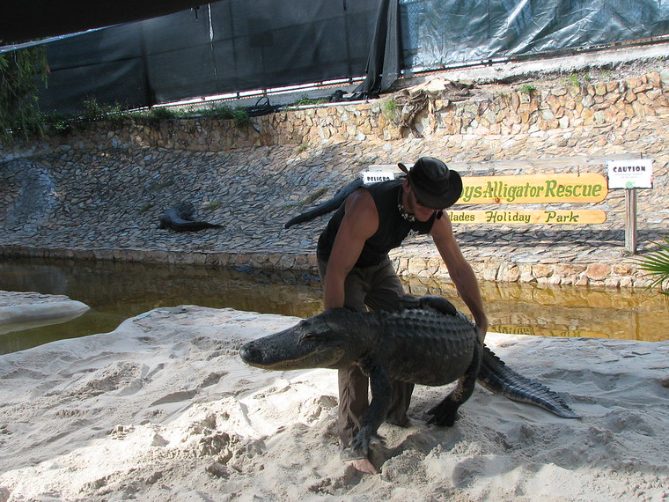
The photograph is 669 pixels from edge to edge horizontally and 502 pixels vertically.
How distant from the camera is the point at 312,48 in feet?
42.0

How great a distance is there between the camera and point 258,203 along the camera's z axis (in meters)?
10.8

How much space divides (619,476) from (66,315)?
561 centimetres

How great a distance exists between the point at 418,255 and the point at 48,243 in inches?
291

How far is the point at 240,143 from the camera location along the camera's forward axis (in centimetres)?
1294

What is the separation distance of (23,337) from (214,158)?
25.9ft

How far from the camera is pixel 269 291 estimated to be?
7.77 meters

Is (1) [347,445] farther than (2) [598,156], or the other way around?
(2) [598,156]

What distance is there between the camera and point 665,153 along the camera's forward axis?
8.28 meters

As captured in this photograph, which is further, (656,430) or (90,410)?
(90,410)

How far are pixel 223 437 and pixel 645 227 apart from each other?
611 centimetres

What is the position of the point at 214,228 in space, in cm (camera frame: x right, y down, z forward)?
(-208, -39, 1042)

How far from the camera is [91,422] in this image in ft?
11.0

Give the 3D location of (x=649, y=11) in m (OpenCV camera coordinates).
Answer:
(5.16, -3.92, 9.82)

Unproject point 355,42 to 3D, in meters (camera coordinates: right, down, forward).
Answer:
(0.43, -4.29, 12.40)

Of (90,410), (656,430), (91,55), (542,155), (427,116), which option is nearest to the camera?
(656,430)

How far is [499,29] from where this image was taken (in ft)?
36.2

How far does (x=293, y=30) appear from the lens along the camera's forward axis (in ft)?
42.4

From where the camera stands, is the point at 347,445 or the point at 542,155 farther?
the point at 542,155

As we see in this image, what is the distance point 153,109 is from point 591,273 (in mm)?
10712

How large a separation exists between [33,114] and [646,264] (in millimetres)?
14201

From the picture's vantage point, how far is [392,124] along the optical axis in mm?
11119

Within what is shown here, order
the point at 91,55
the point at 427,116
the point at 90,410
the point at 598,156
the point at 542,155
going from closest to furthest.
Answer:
the point at 90,410, the point at 598,156, the point at 542,155, the point at 427,116, the point at 91,55
